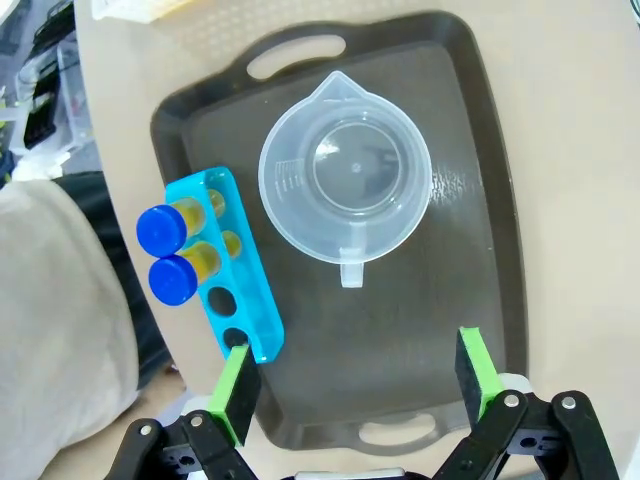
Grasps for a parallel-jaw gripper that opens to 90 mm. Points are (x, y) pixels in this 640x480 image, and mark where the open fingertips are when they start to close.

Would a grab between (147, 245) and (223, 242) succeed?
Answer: Yes

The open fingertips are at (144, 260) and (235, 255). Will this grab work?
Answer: Yes

